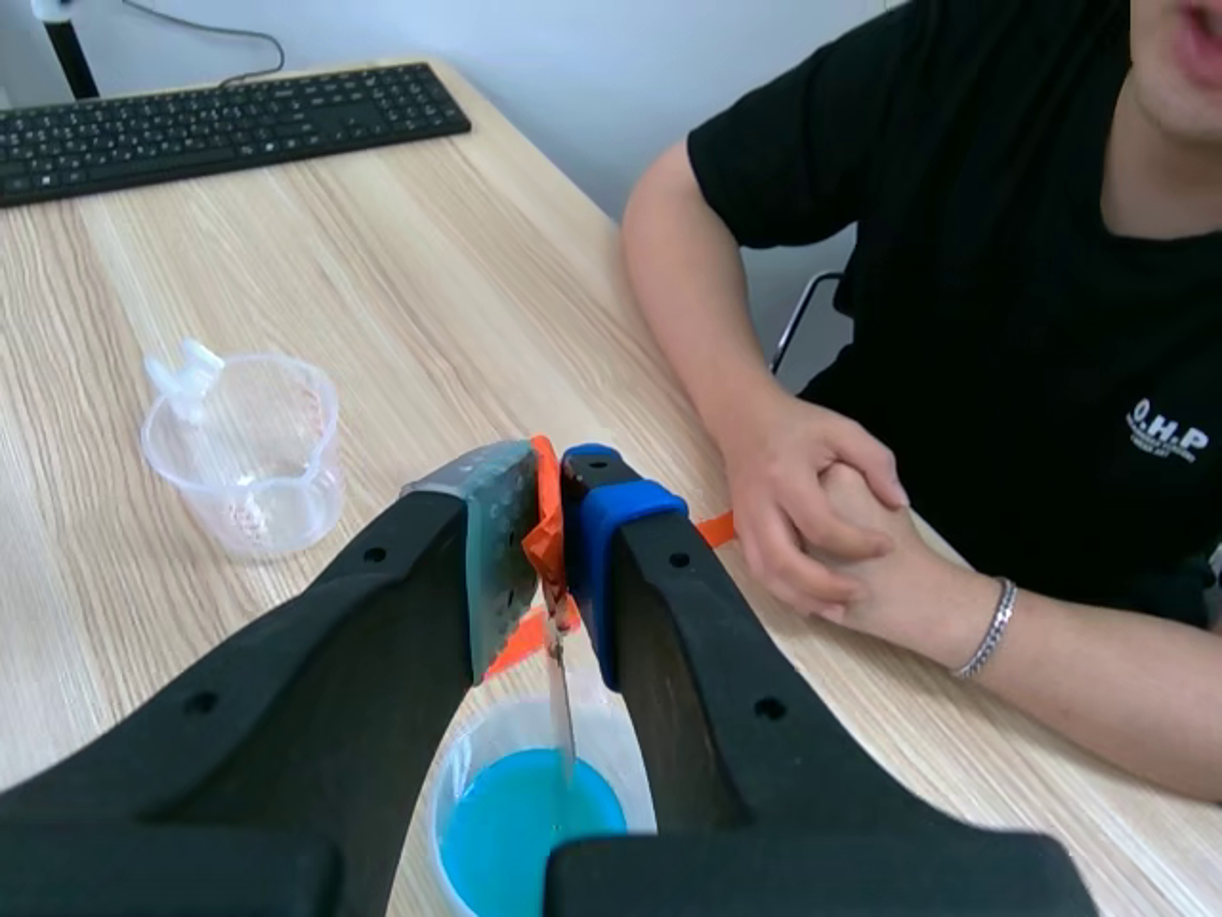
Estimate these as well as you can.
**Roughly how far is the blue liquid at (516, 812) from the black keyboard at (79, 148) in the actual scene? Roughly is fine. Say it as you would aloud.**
twenty-five inches

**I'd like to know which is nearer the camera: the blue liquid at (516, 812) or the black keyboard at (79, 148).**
the blue liquid

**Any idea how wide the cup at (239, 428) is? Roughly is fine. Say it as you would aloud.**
four inches

